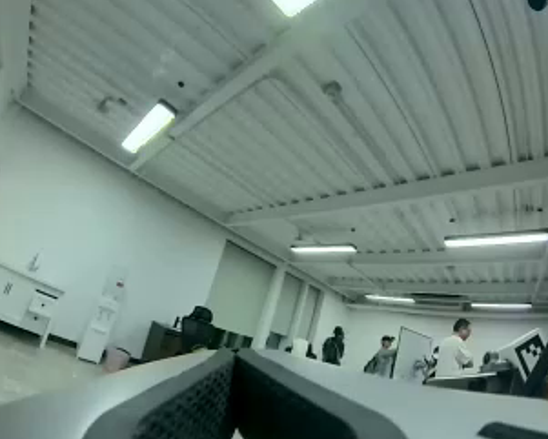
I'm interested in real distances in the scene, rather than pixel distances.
the point at 130,290 to the point at 253,228 straight line ... 2.59 m
est. distance the point at 250,308 to the point at 252,234 ... 1.61 m
sensor-to-point at 410,285 distance ... 5.29 m
measured depth of the point at 250,308 ... 5.64 m
